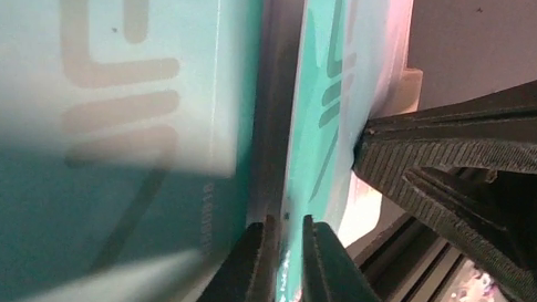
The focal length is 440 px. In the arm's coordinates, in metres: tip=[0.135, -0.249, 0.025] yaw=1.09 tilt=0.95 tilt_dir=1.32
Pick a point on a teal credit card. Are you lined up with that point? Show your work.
Teal credit card: pixel (97, 34)
Where the gripper would land if lowered vertically: (273, 236)
Offset right in the picture ≈ -0.034 m
Offset up in the picture ≈ 0.049 m
Picture right, in the arm's axes = (cos(yaw), sin(yaw)) = (cos(1.09), sin(1.09)) = (0.462, 0.887)
Picture up, in the arm's axes = (-sin(yaw), cos(yaw)) = (-0.887, 0.462)
Move = offset right × picture right + offset up × picture up = -0.034 × (0.462, 0.887) + 0.049 × (-0.887, 0.462) = (-0.059, -0.008) m
Target = tip + move = (0.135, -0.249) + (-0.059, -0.008) = (0.076, -0.257) m
Distance to move = √((-0.059)² + (-0.008)²) = 0.060 m
Lined up (within 0.02 m)? 0.060 ≥ 0.02, so no
